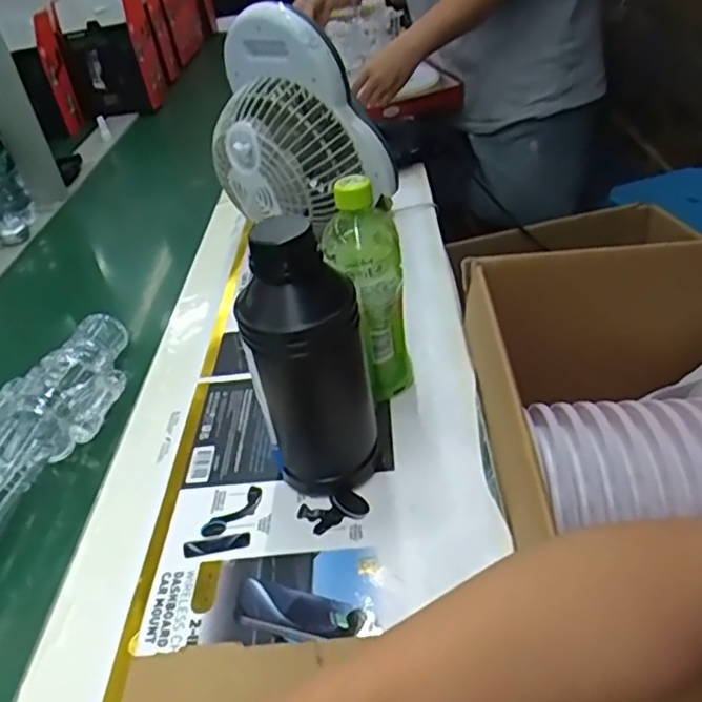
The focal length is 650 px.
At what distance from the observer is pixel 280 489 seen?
544mm

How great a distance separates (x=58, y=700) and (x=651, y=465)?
0.467m

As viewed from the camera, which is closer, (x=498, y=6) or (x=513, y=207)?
(x=498, y=6)

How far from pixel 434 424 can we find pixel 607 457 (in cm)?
14.7

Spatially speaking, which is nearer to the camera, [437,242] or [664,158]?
[437,242]

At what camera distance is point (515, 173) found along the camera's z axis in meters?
1.277

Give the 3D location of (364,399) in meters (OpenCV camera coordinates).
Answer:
(0.010, 0.038, 0.508)

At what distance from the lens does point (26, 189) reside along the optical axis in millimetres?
1097

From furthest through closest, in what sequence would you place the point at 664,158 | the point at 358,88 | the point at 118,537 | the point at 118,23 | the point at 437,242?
the point at 664,158
the point at 118,23
the point at 358,88
the point at 437,242
the point at 118,537

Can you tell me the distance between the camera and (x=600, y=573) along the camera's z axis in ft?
1.031

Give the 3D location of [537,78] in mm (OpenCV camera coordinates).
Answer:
(329, -481, 1148)

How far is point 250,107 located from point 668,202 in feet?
3.482

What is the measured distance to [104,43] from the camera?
4.810 feet

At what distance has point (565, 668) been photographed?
0.975 ft

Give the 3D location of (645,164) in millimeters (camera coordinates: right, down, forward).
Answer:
(1180, -746, 2603)

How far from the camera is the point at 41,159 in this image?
1111 mm

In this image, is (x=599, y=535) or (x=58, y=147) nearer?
(x=599, y=535)

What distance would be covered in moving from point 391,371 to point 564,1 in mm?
814

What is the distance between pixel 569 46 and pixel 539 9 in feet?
0.283

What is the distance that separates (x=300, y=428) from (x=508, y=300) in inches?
13.00

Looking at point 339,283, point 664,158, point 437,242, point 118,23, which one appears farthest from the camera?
point 664,158

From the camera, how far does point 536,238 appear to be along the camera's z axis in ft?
3.625

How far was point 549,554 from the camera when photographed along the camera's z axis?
1.056 ft
